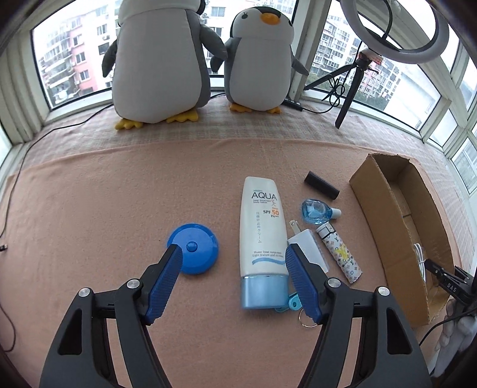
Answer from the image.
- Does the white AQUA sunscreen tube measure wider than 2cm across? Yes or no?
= Yes
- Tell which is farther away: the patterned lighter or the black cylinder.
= black cylinder
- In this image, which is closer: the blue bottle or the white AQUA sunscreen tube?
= white AQUA sunscreen tube
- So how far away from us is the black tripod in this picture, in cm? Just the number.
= 28.4
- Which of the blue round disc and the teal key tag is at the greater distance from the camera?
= blue round disc
